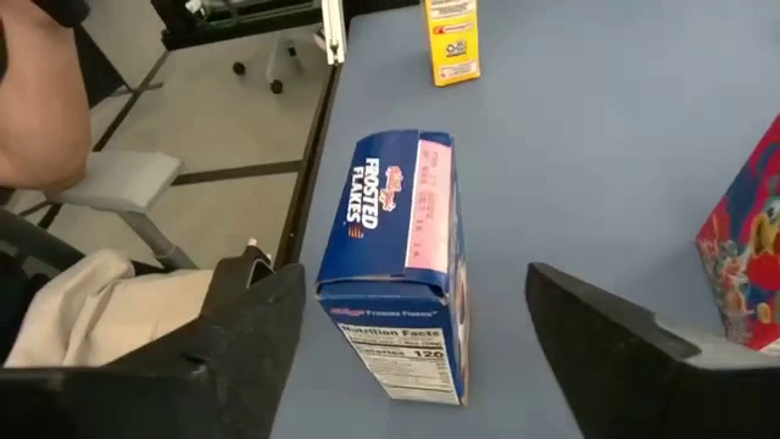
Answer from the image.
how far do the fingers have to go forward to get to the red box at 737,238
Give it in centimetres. 7.8 cm from the fingertips.
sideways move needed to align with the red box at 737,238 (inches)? Maybe 6.3 in to the right.
